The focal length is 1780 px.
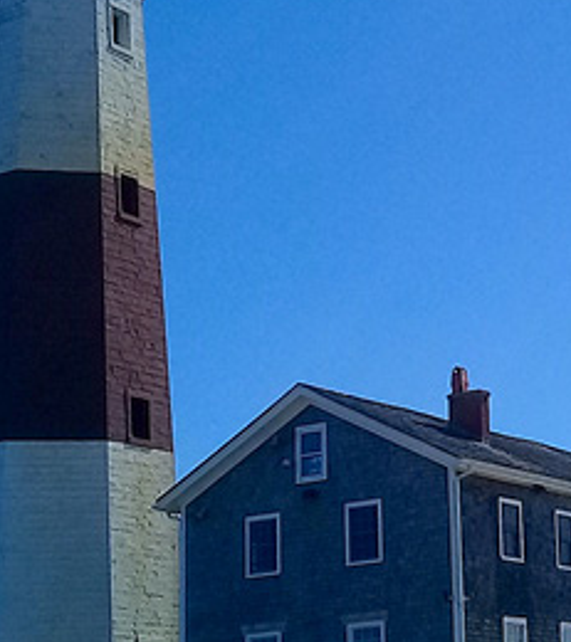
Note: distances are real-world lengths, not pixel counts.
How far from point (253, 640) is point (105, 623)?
3.55 m

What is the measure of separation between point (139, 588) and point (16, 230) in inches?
337

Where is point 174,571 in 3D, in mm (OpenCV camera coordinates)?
(-2567, 5810, 41315)

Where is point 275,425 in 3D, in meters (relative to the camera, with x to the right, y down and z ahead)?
(-0.21, 2.28, 38.61)

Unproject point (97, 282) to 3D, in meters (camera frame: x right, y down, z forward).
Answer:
(-4.22, -0.85, 40.64)

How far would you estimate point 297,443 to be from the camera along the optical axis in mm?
38219

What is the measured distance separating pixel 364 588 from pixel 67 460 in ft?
24.7

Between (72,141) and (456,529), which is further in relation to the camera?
(72,141)

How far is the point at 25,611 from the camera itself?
128 feet

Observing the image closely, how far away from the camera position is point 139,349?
41332mm

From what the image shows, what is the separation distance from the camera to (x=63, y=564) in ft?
129

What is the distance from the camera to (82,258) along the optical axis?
40.7 m

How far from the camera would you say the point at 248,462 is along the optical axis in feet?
128

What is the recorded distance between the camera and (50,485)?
3940cm

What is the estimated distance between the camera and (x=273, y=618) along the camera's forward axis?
124ft

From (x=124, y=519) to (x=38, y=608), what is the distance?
2.75 metres

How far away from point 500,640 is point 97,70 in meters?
16.6

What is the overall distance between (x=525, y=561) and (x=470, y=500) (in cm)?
235

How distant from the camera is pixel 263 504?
38.6 metres
